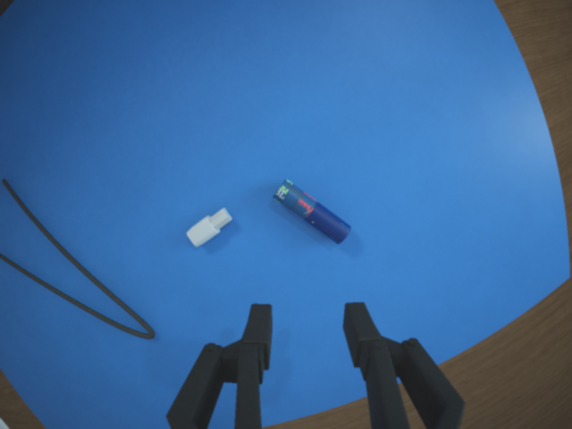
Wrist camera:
Point x=65, y=17 is less than 52cm from camera, true?
(A) Yes (B) No
(A)
At what distance from the camera does the battery located at x=312, y=212 appear?
(A) 23cm (B) 39cm (C) 8cm (D) 13cm
(A)
Tell which is farther away: point x=571, y=96 or the plug located at x=208, y=227.
(A) the plug located at x=208, y=227 (B) point x=571, y=96
(B)
Find the distance between point x=443, y=292 and the camera.
(A) 43cm (B) 25cm (C) 75cm
(B)
Judging from the image, how far is the battery located at x=312, y=212 from the plug located at x=208, y=227?
(A) 3cm (B) 15cm (C) 5cm (D) 9cm
(D)
distance from point x=443, y=292 to point x=571, y=96?
(A) 181cm (B) 396cm
(A)
distance camera point x=133, y=341
(A) 61cm (B) 28cm
(B)
